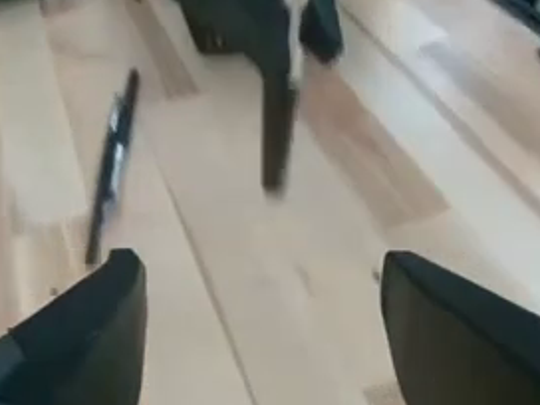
**Please determine whether the surface at 330,364 is closer to the camera than the surface at 58,229. True or false?**
True

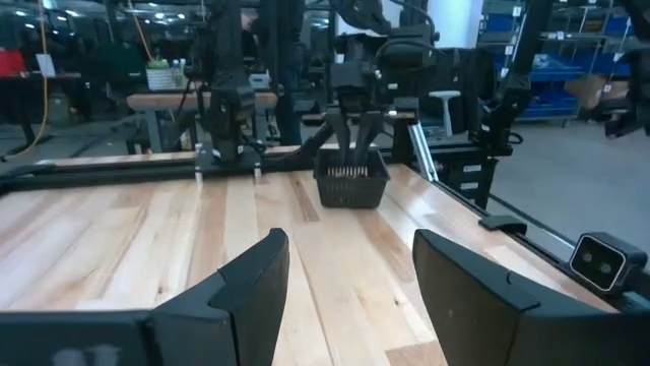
**Please determine whether the surface at 548,142 is closer to the camera than the surface at 495,291. True or false?**
False

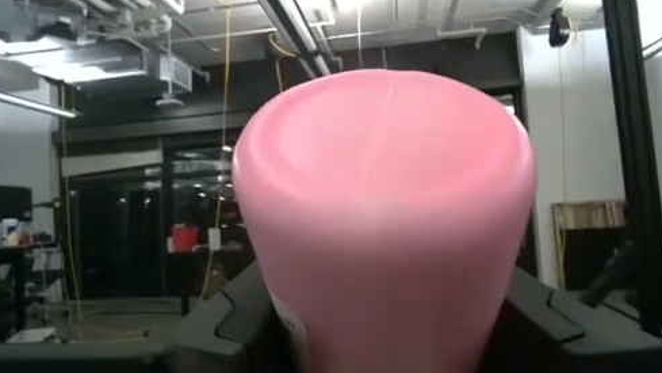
**Please determine whether the surface at 26,175 is closer to the camera than the surface at 138,30. True or false?**
False

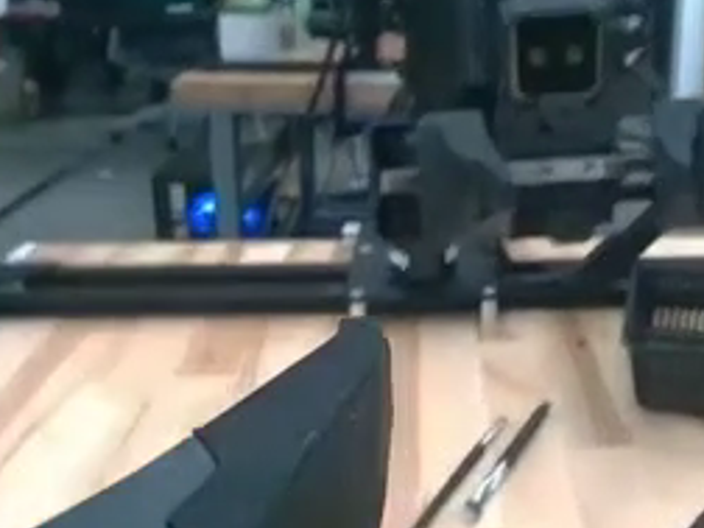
**Please determine whether the surface at 48,85 is closer to the camera than the surface at 498,208. True or false?**
False

